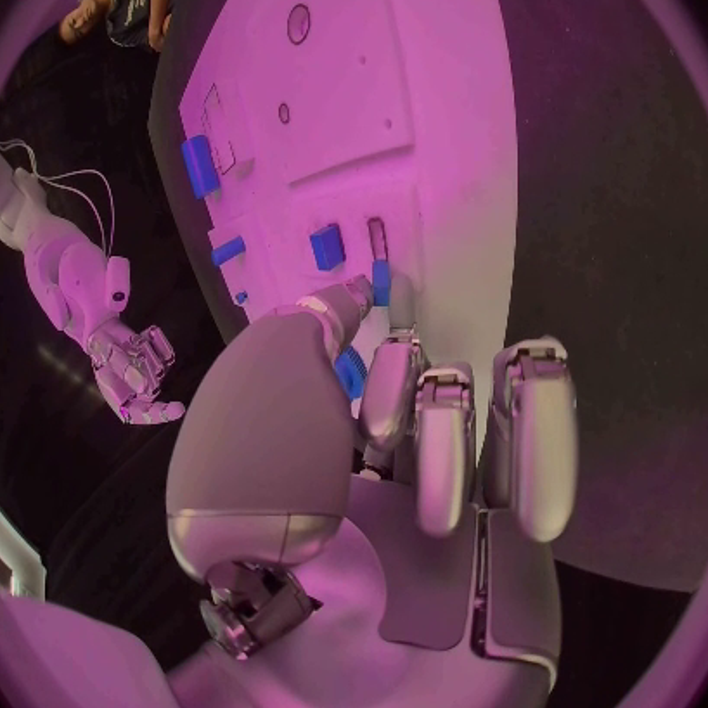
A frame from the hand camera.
Input: camera to the spot at pixel <352, 167> distance pls
Round it.
Output: 13cm
Input: what is distance of the spot at pixel <466, 329> to the camera
Round it.
Output: 15cm
Input: Of the spot at pixel <559, 255> and the spot at pixel <248, 135>, which has the smaller depth?
Output: the spot at pixel <559, 255>
Input: Let me know how far beyond the spot at pixel <492, 184> the spot at pixel <243, 104> sits along the viewing direction. Round it.
Output: 6cm
Input: distance camera the spot at pixel <160, 286>
Round it.
Output: 68cm
